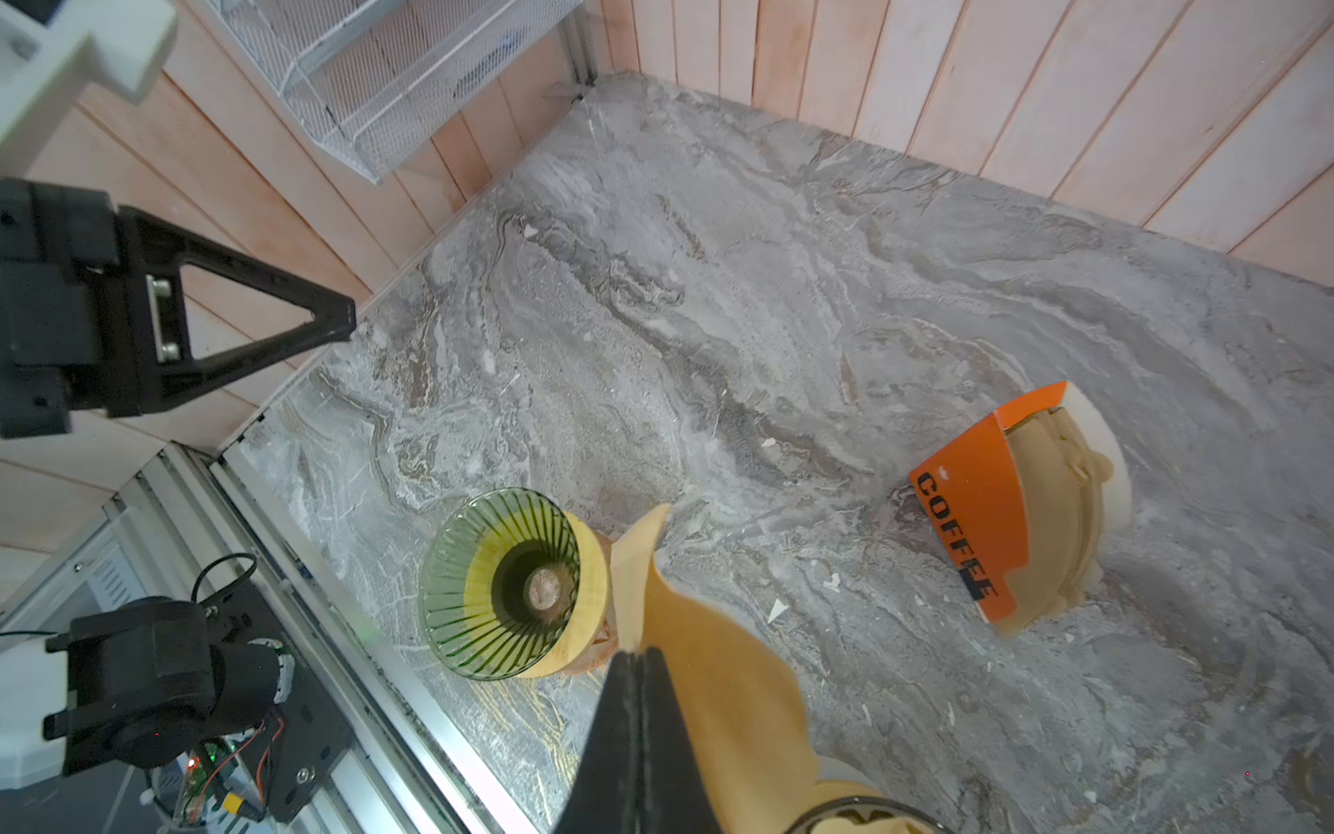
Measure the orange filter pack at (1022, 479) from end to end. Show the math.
Real size ≈ 13.0 cm
Edges: (987, 415), (1083, 591)
Size in the image = √((1083 - 987)² + (591 - 415)²) = 200 px
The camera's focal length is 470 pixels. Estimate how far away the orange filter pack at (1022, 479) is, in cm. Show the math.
Depth = focal length × real size / size in the image = 470 × 13.0 / 200 = 30.6 cm
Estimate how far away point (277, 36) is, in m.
0.432
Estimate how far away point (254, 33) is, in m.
0.416
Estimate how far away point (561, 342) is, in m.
0.510
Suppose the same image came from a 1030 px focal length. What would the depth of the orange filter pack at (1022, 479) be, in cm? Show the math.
Depth = focal length × real size / size in the image = 1030 × 13.0 / 200 = 67.0 cm
